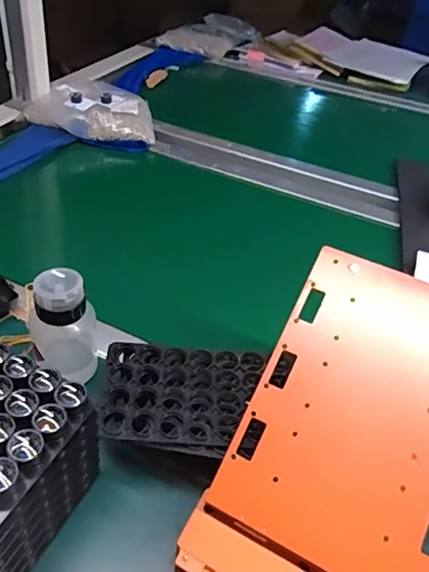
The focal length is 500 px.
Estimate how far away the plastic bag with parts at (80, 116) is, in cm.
94.7
